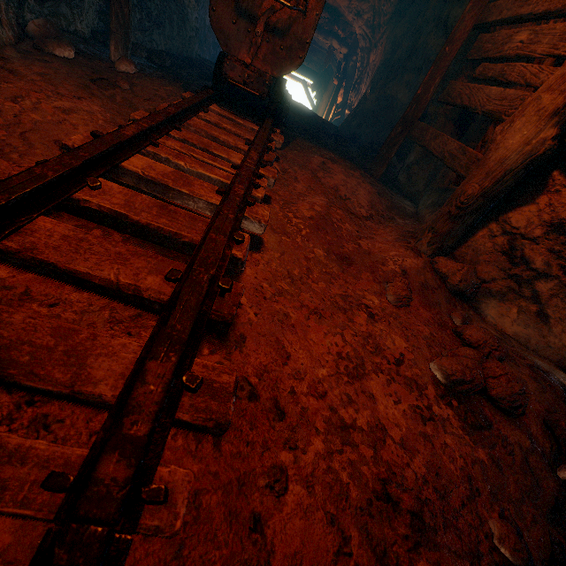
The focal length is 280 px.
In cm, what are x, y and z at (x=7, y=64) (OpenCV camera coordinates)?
(-233, -186, 240)

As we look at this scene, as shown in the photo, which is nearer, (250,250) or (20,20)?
(250,250)

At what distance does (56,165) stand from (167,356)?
3.35 feet

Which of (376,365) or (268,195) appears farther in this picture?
(268,195)

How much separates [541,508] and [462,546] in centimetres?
59

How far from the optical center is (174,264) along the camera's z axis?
118 centimetres

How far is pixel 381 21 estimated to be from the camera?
8.92 m

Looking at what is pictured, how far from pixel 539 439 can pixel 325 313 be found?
49.6 inches

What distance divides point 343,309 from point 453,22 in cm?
648

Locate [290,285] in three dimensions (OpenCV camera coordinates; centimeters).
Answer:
(5, 1, 174)

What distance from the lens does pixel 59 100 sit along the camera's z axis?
226cm

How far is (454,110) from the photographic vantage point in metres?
4.39

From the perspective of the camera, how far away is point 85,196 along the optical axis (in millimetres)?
1261

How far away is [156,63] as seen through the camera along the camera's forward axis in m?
5.21

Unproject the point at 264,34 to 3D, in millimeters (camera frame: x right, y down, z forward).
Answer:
(-177, -2429, 2762)

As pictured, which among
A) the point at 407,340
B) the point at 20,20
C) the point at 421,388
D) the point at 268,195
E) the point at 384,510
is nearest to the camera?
the point at 384,510

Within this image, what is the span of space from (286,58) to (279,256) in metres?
2.32

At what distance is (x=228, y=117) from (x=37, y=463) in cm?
339

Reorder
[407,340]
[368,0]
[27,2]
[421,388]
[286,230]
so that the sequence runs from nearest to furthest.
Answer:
[421,388] < [407,340] < [286,230] < [27,2] < [368,0]

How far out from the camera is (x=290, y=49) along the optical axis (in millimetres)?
2830

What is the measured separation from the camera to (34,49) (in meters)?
3.12

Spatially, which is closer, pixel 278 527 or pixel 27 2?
pixel 278 527

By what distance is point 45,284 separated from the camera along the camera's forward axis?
973mm
